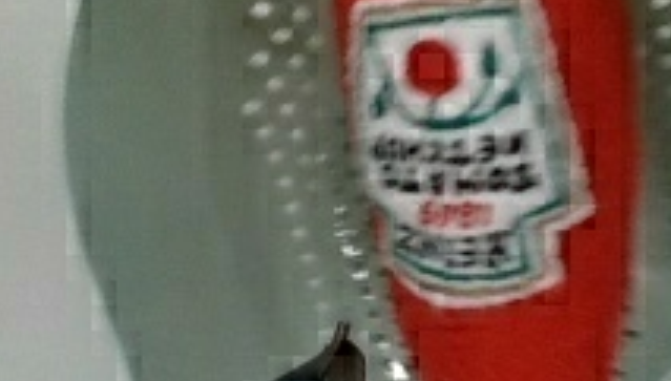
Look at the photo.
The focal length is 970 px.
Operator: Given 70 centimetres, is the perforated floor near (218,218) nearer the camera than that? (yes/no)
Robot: Yes
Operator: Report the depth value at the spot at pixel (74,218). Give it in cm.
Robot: 29.6 centimetres
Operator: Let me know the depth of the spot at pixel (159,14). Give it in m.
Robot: 0.279 metres
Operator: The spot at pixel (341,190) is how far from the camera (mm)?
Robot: 285 millimetres
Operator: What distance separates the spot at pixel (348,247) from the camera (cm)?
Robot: 28.7 centimetres
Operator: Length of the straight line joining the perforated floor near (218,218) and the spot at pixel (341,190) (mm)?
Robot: 38 millimetres
